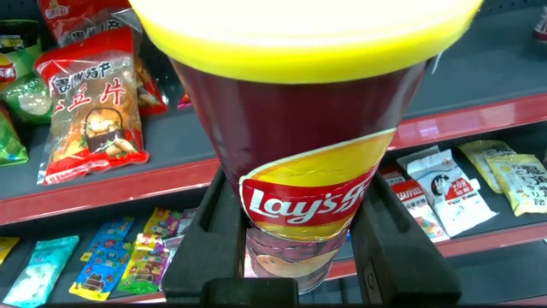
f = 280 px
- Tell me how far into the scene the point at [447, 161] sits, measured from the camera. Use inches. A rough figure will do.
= 30
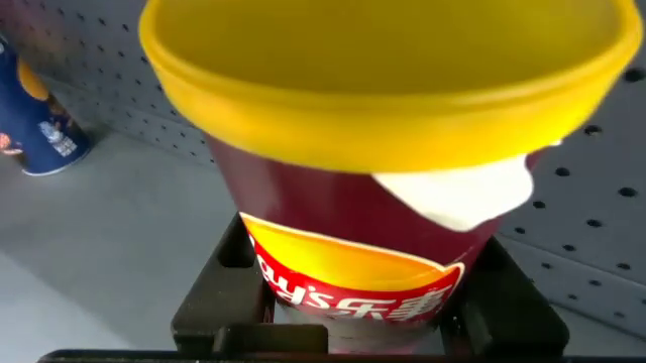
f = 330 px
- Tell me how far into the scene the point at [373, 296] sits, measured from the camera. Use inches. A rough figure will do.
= 3
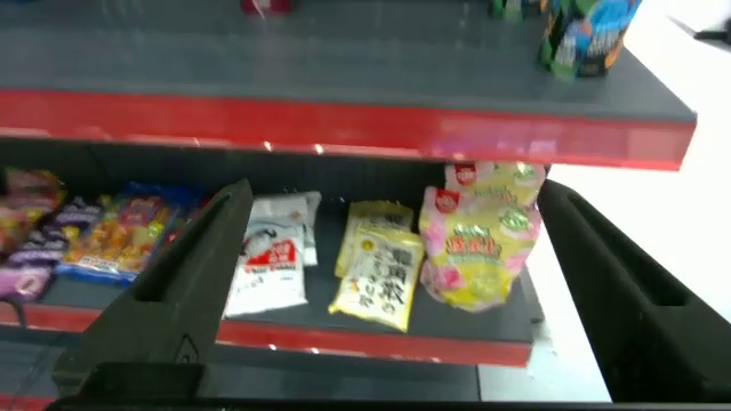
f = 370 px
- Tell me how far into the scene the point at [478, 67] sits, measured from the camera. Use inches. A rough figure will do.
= 14
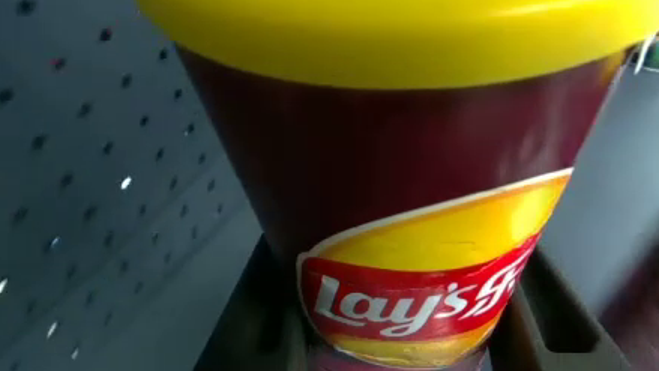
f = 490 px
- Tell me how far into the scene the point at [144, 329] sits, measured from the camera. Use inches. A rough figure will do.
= 12
